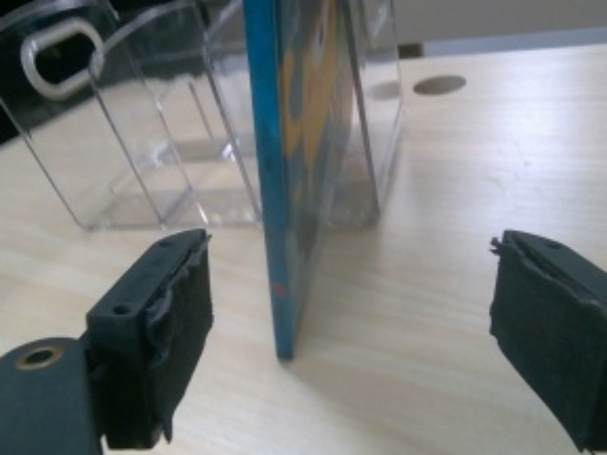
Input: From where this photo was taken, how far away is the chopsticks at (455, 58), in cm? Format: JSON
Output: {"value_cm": null}
